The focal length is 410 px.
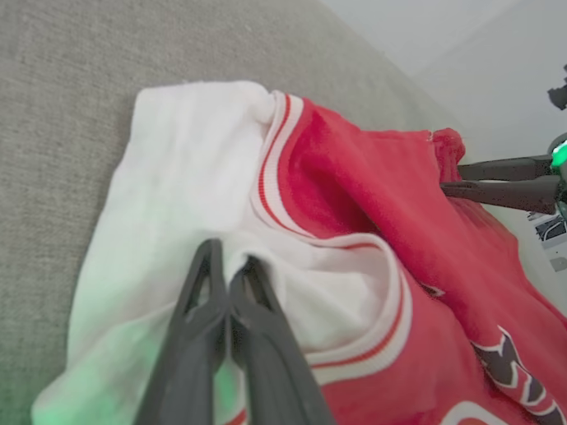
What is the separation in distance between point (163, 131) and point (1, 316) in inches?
2.60

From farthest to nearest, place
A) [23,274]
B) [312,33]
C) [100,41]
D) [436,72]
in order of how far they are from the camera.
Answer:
[436,72]
[312,33]
[100,41]
[23,274]

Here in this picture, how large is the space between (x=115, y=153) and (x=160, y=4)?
8.4 centimetres

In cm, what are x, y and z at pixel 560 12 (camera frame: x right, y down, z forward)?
(47.6, -34.6, 73.3)

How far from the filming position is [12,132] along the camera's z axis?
0.099 meters

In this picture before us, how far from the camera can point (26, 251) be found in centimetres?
9.1

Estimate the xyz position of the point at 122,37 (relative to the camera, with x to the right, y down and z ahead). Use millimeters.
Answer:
(-59, -64, 138)

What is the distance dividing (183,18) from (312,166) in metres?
0.085

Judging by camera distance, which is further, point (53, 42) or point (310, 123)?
point (310, 123)

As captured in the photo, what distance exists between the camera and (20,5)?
0.115m

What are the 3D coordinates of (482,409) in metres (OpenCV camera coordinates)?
(0.092, 0.092, 0.208)

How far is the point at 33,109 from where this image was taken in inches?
4.12

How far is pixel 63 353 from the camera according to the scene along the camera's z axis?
91 millimetres

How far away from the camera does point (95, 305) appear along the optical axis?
9.7cm

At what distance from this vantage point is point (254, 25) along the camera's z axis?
21.0 centimetres

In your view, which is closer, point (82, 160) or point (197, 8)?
point (82, 160)

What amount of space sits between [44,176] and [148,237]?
32 millimetres

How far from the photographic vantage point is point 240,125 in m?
0.136

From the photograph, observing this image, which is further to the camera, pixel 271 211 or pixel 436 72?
pixel 436 72

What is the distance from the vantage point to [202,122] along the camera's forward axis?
127mm

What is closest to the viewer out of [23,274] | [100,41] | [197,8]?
[23,274]

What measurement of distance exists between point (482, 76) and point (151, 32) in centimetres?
85.5
